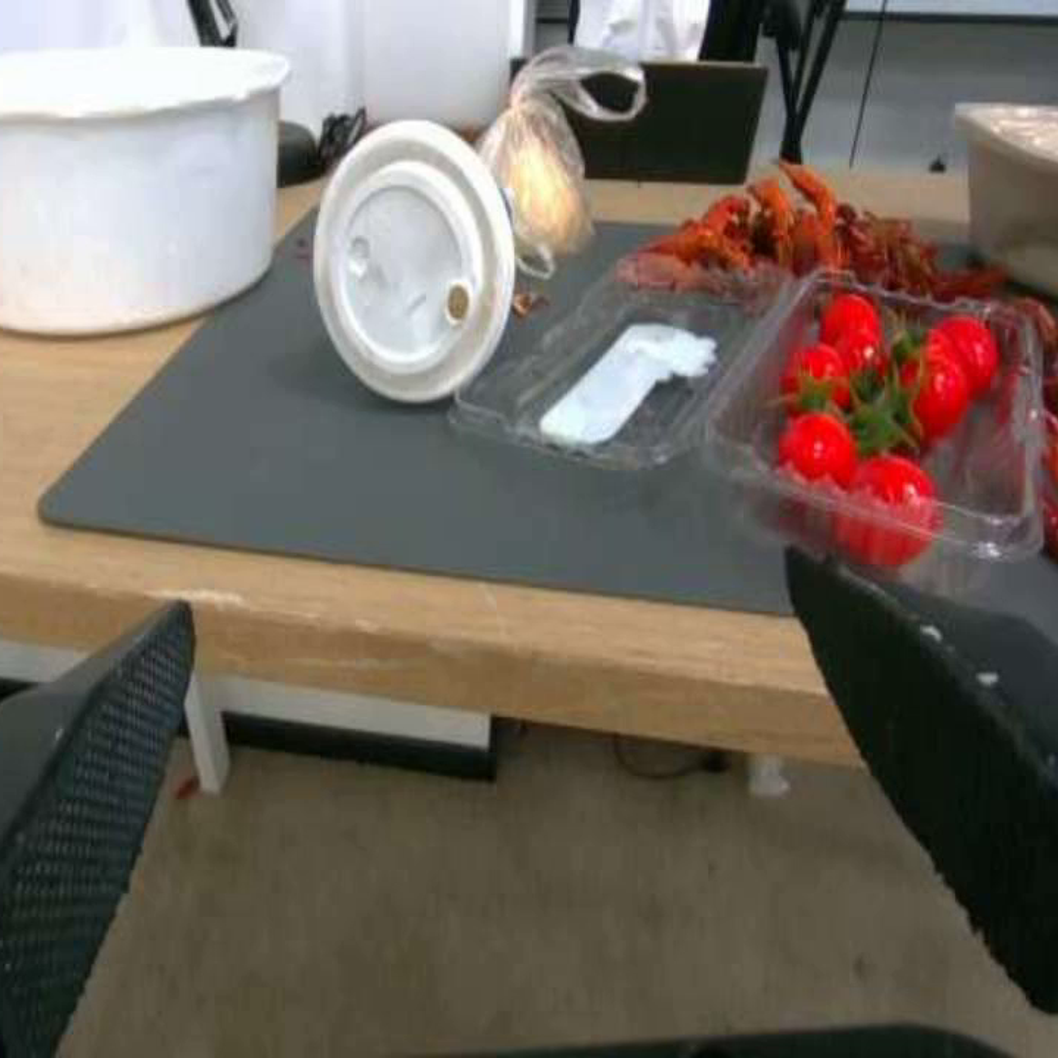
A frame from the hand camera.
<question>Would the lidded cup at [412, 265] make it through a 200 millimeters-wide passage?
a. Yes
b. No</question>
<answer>a</answer>
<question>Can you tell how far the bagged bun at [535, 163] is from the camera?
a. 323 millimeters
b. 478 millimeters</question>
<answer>b</answer>
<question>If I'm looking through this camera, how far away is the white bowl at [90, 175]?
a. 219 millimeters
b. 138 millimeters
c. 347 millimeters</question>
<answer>c</answer>
